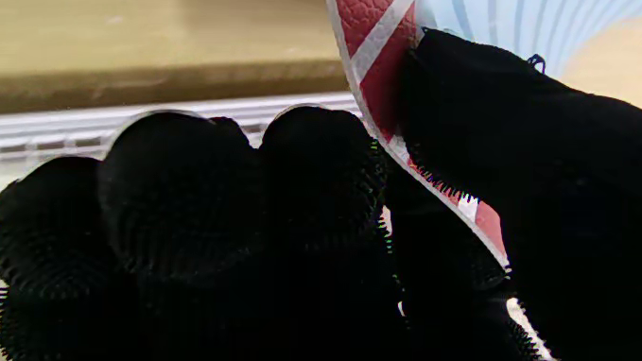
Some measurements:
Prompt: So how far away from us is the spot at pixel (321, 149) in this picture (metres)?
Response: Roughly 0.091 metres.

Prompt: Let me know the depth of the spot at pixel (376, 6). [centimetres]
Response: Roughly 9.3 centimetres.

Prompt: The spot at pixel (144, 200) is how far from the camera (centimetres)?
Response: Roughly 7.9 centimetres.

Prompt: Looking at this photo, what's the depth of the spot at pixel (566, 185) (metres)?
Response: Roughly 0.067 metres.

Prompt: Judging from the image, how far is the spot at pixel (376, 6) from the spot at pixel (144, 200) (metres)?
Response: Roughly 0.052 metres.

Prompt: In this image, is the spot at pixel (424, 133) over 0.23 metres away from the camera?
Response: No.

